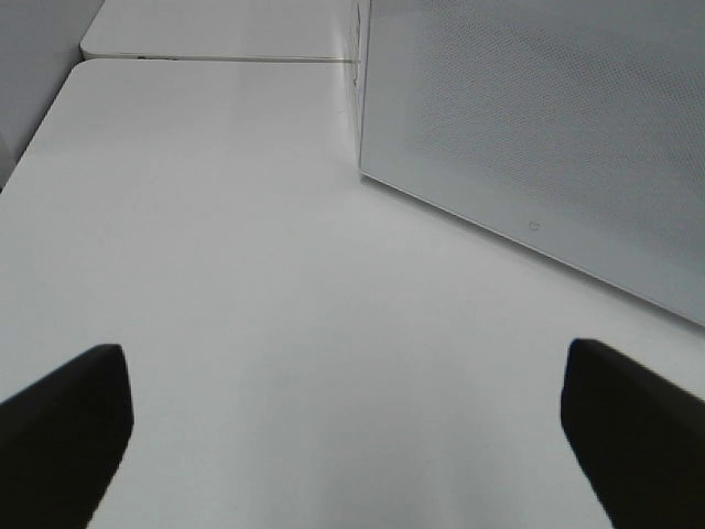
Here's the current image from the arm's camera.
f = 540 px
- In this picture, how far from the camera is the spot at (x=232, y=417) (centimeters)? No need to be exact. Digits only.
= 37
- In this picture, how far from the camera is the spot at (x=153, y=235) (centimeters)? No need to be exact. Digits only.
= 48
- In this picture, how far from the camera is the spot at (x=285, y=211) (centimeters)? No need to be exact. Digits only.
= 50
- In this picture, how far from the camera is the spot at (x=588, y=376) (centimeters)? No need to be exact. Digits only.
= 11
